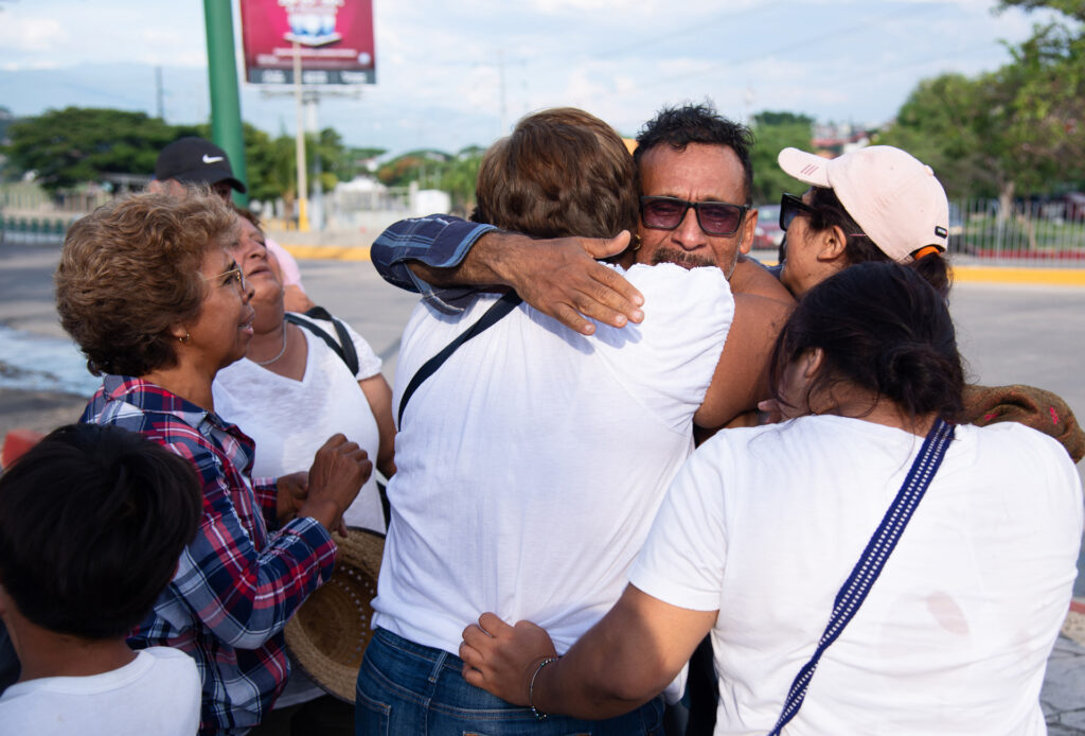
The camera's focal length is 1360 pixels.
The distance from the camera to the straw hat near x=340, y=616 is 7 ft.
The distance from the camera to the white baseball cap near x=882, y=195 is 6 ft.
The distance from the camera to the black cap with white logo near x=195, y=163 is 9 ft.
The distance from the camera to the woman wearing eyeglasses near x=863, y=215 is 6 ft.
